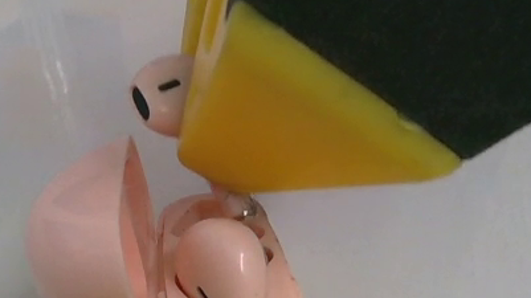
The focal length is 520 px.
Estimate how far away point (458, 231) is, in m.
0.218
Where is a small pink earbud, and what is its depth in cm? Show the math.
Position in the image: (221, 264)
Edges: (175, 270), (266, 270)
Apparent size = 266 - 175 = 91 px
Physical size: about 1.3 cm
Depth = focal length * physical size / apparent size = 520 * 1.3 / 91 = 7.4 cm
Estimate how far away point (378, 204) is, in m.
0.232
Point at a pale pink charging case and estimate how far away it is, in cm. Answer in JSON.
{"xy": [101, 257], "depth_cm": 6.4}
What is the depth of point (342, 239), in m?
0.215
